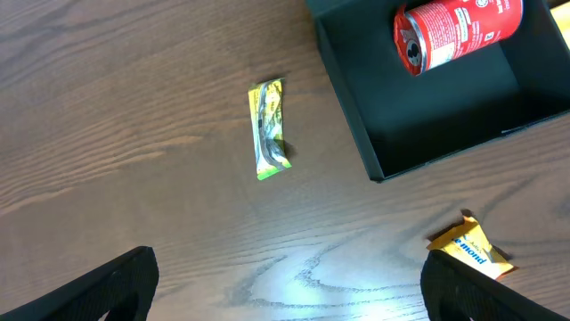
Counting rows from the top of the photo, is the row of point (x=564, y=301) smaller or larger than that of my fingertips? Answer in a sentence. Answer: The row number is larger for point (x=564, y=301).
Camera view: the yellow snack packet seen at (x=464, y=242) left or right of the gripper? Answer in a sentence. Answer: Compared with the jaws, the yellow snack packet seen at (x=464, y=242) is off to the right.
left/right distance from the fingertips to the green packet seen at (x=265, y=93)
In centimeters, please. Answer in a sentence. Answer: Laterally, the green packet seen at (x=265, y=93) lies away from the gripper tips by 2.6 cm left.
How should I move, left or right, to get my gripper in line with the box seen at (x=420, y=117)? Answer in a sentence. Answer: To center on the box seen at (x=420, y=117), the arm must translate right.
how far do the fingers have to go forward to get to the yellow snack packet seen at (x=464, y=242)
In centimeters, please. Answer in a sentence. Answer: In the pointing direction, the distance still to close between the jaws and the yellow snack packet seen at (x=464, y=242) is 17.2 cm.
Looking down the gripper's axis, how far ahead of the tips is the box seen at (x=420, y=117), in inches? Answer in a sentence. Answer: The forward offset of the box seen at (x=420, y=117) from the gripper's fingertips along the approach axis is 10.4 in.
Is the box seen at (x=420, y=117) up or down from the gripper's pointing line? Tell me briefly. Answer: It's down.
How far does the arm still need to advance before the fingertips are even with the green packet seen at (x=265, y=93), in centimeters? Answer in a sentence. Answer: The fingertips would come level with the green packet seen at (x=265, y=93) after a forward move of 27.9 cm.
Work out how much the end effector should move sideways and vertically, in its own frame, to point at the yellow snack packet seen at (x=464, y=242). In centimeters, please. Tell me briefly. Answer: You'd move 19.4 cm right and 14.5 cm down.
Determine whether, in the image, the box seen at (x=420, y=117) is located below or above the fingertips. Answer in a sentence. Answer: The box seen at (x=420, y=117) appears above the fingertips in the image.
